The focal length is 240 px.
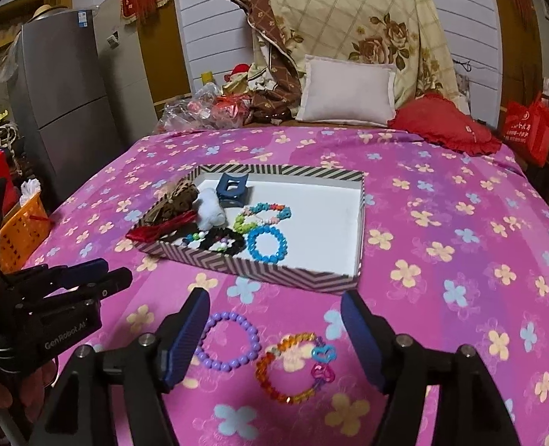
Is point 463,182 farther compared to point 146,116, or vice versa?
point 146,116

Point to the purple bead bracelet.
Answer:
(228, 340)

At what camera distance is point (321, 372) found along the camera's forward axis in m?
0.174

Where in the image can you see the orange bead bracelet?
(295, 368)

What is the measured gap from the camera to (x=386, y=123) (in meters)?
0.780

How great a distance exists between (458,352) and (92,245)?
528 mm

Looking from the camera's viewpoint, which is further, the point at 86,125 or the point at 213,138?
the point at 86,125

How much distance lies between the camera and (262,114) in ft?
3.035

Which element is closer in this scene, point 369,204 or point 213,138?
point 369,204

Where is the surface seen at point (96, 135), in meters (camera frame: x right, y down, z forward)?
(-1.088, -0.551, 1.083)

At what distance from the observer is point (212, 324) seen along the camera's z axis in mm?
225

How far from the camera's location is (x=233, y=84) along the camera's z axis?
1.002 metres

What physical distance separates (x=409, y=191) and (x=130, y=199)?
1.917 ft

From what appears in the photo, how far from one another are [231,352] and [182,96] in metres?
1.207

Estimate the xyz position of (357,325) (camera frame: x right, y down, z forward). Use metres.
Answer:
(0.036, 0.044, 0.091)

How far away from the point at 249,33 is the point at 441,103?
3.146 feet

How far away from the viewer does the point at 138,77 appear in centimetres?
122.9

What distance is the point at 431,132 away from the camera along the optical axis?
0.579 meters

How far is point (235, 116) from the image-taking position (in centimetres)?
92.4
